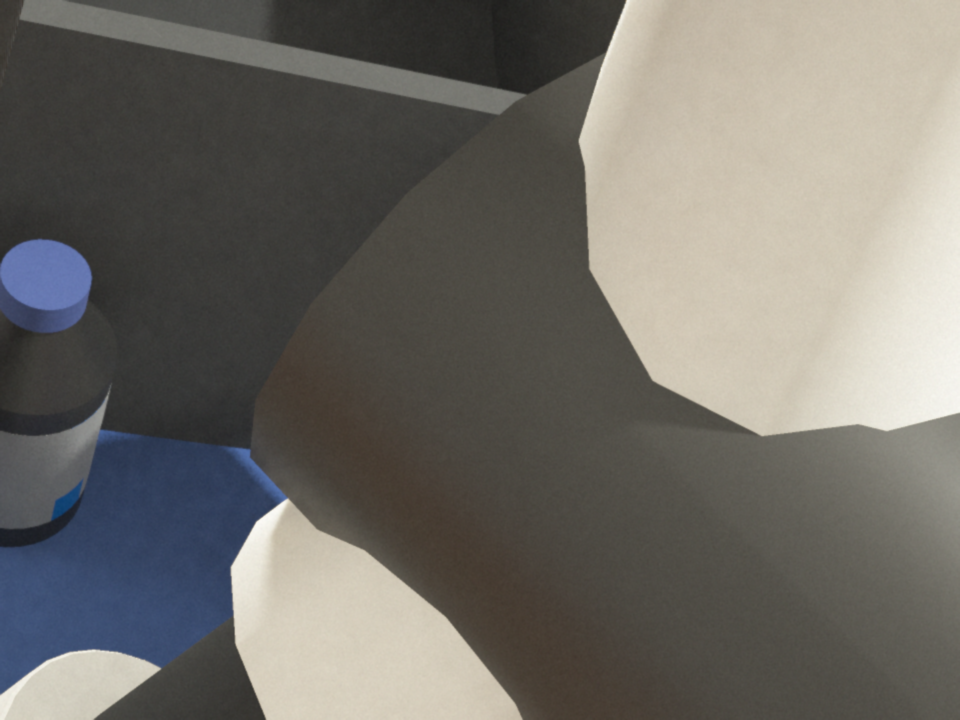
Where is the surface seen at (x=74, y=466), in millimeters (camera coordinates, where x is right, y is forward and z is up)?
(-152, 618, -40)

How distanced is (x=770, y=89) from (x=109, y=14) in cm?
34.8

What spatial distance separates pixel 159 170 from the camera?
22.21 inches

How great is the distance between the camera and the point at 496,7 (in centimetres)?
91.2

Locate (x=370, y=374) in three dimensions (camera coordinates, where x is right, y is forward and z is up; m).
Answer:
(-0.016, 0.248, -0.002)

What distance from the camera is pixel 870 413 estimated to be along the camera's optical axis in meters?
0.233

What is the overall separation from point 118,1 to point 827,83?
0.675 meters

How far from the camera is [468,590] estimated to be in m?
0.250

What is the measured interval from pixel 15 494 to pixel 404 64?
35.7cm

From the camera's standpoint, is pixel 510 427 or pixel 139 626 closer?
pixel 510 427

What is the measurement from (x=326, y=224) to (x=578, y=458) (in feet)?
1.201

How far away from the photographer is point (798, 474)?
23.2 centimetres

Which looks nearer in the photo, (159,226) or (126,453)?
(159,226)

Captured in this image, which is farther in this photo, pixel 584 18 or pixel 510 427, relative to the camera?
pixel 584 18

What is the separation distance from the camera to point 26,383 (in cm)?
56.8

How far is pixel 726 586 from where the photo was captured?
23.0 cm

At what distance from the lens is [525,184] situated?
0.808 feet
